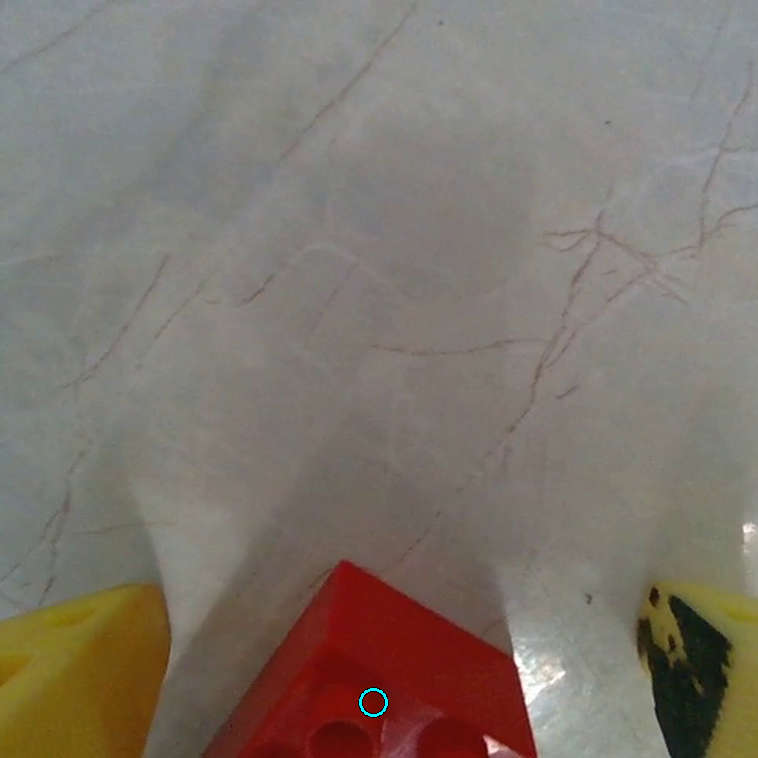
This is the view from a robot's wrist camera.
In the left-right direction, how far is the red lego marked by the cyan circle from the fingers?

left by 0.4 centimeters

